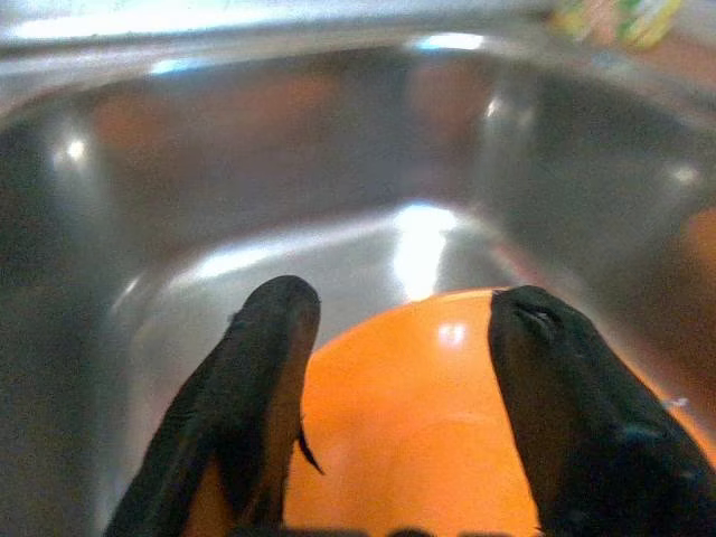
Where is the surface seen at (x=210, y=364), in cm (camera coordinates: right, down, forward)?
(-2.3, 1.4, 7.0)

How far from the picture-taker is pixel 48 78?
23.4 cm

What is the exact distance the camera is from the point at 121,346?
26.0cm

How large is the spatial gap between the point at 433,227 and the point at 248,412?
0.320 metres

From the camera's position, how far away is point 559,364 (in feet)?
0.232

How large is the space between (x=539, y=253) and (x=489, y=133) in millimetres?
97

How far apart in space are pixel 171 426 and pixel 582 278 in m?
0.314

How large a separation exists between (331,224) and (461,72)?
0.140 m

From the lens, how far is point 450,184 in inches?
13.95

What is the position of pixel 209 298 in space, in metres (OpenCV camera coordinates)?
(-0.104, 0.018, 0.305)

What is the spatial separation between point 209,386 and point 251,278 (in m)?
0.261

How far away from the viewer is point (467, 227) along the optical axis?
367 millimetres

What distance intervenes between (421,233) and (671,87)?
0.613ft

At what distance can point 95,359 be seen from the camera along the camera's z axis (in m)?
0.240

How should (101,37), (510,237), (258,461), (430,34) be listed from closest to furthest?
(258,461) → (101,37) → (430,34) → (510,237)

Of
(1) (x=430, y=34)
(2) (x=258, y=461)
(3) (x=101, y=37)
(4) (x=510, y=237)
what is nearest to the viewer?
(2) (x=258, y=461)

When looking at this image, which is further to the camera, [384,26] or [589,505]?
[384,26]

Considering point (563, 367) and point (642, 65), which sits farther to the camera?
point (642, 65)

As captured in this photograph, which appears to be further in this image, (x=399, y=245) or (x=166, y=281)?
(x=399, y=245)

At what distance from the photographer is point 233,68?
25.7 cm

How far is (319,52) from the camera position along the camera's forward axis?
272 mm

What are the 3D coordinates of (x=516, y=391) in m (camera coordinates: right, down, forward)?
(0.029, 0.023, 0.085)

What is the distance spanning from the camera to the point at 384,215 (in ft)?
1.174
